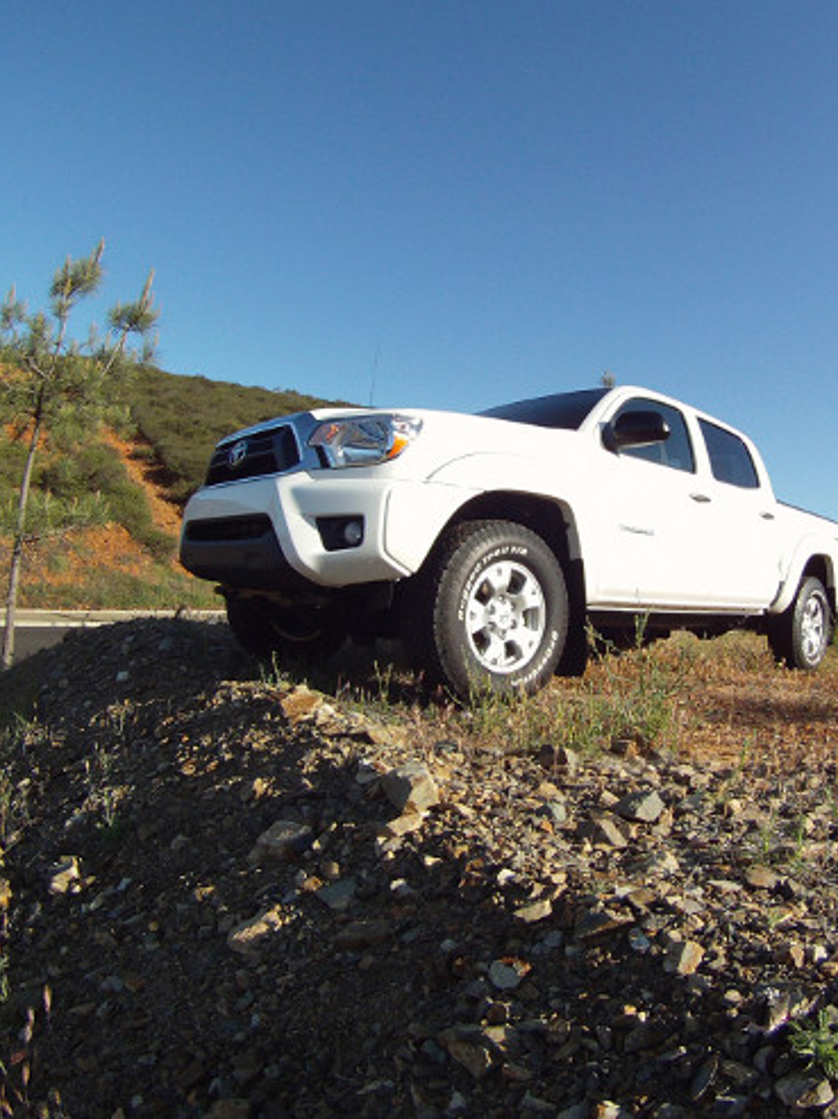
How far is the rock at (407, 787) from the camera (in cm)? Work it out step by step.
Edges: (381, 788), (440, 788)
Actual span ≈ 19.8 cm
Apparent span = 440 - 381 = 59 px
Focal length ≈ 850 px
Depth = focal length * actual span / apparent span = 850 * 19.8 / 59 = 285.3 cm
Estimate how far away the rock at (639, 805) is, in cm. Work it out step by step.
Edges: (613, 811), (665, 804)
Actual span ≈ 18.0 cm
Apparent span = sqrt((665 - 613)^2 + (811 - 804)^2) = 52 px
Depth = focal length * actual span / apparent span = 850 * 18.0 / 52 = 294.2 cm
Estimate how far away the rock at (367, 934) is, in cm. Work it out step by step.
Edges: (334, 938), (393, 929)
Actual span ≈ 16.3 cm
Apparent span = sqrt((393 - 334)^2 + (938 - 929)^2) = 60 px
Depth = focal length * actual span / apparent span = 850 * 16.3 / 60 = 230.9 cm
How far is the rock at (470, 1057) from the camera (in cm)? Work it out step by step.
Edges: (445, 1031), (490, 1073)
Actual span ≈ 13.6 cm
Apparent span = sqrt((490 - 445)^2 + (1073 - 1031)^2) = 62 px
Depth = focal length * actual span / apparent span = 850 * 13.6 / 62 = 186.5 cm
